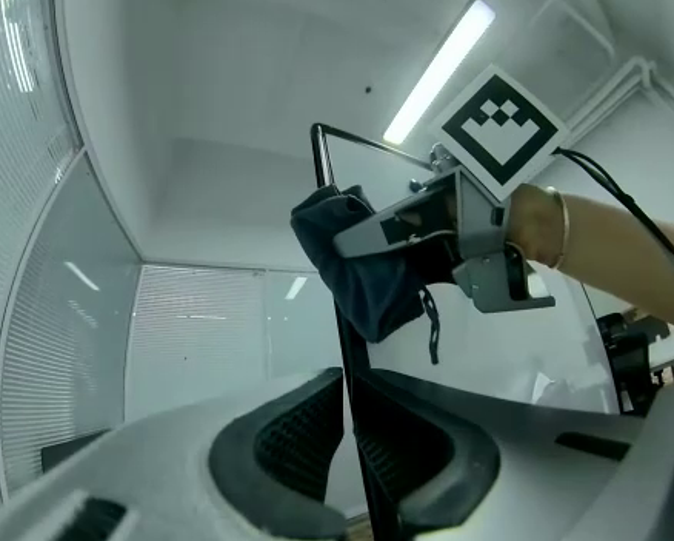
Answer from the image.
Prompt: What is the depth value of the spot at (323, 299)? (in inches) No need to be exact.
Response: about 91 inches

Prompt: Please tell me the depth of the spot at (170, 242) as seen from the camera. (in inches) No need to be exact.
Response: about 75 inches

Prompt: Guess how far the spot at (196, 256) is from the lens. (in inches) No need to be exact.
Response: about 78 inches

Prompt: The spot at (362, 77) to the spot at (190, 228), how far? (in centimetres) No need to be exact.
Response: about 221 centimetres

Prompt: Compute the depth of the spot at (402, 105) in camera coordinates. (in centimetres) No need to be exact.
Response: about 139 centimetres

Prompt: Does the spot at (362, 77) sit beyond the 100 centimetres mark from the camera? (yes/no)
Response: yes

